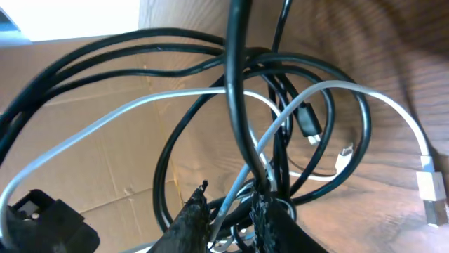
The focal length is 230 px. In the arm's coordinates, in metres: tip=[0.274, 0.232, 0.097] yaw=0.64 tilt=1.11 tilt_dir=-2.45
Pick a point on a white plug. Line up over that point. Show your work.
White plug: at (429, 190)
Going straight down, the gripper lands at: (385, 147)
Error right in the image ≈ 0.027 m
Error up in the image ≈ -0.013 m
Image right, in the arm's axes = (cos(yaw), sin(yaw)) = (cos(0.64), sin(0.64)) = (0.802, 0.597)
Image up, in the arm's axes = (-sin(yaw), cos(yaw)) = (-0.597, 0.802)
Move = error right × image right + error up × image up = 0.027 × (0.802, 0.597) + (-0.013) × (-0.597, 0.802) = (0.029, 0.006) m
Target = tip + move = (0.274, 0.232) + (0.029, 0.006) = (0.303, 0.238) m
Distance to move = √(0.029² + 0.006²) = 0.030 m
Already lined up (within 0.02 m)? 0.030 ≥ 0.02, so no
